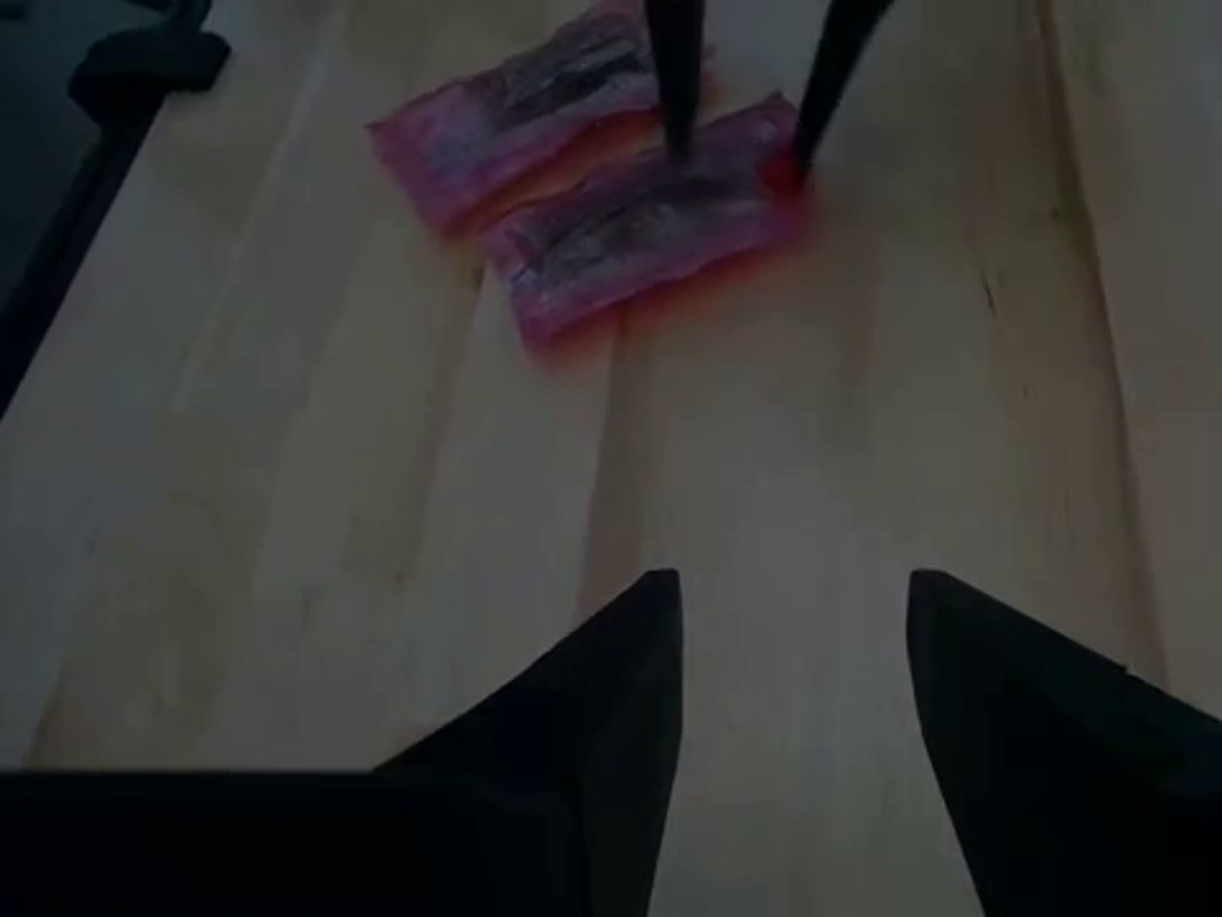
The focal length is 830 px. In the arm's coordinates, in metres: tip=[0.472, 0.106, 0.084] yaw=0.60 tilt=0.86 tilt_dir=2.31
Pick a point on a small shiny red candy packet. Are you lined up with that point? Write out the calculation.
Small shiny red candy packet: pixel (658, 217)
Going straight down, the gripper lands at: (832, 732)
Error right in the image ≈ -0.043 m
Error up in the image ≈ 0.151 m
Image right, in the arm's axes = (cos(yaw), sin(yaw)) = (cos(0.60), sin(0.60)) = (0.825, 0.565)
Image up, in the arm's axes = (-sin(yaw), cos(yaw)) = (-0.565, 0.825)
Move = error right · image right + error up · image up = -0.043 · (0.825, 0.565) + 0.151 · (-0.565, 0.825) = (-0.121, 0.100) m
Goal = tip + move = (0.472, 0.106) + (-0.121, 0.100) = (0.351, 0.206) m
Distance to move = √((-0.121)² + 0.100²) = 0.157 m
Lined up (within 0.02 m)? 0.157 ≥ 0.02, so no
